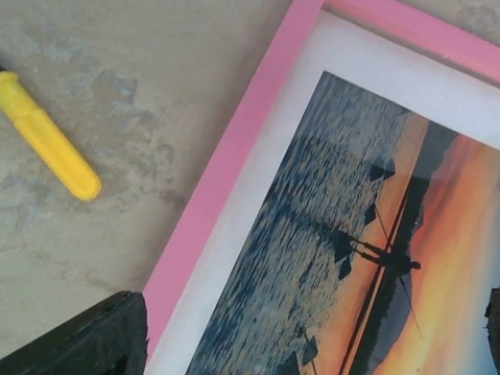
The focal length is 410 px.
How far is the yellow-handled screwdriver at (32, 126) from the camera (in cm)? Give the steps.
Real span ≈ 1.7 cm
Edge pixels: (22, 135), (46, 114)
Span in the image = √((46 − 22)² + (135 − 114)²) = 32 px
Distance = focal length × real span / span in the image = 410 × 1.7 / 32 = 21.8 cm
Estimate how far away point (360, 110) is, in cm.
31.9
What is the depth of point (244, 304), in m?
0.261
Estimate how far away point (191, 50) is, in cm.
28.0
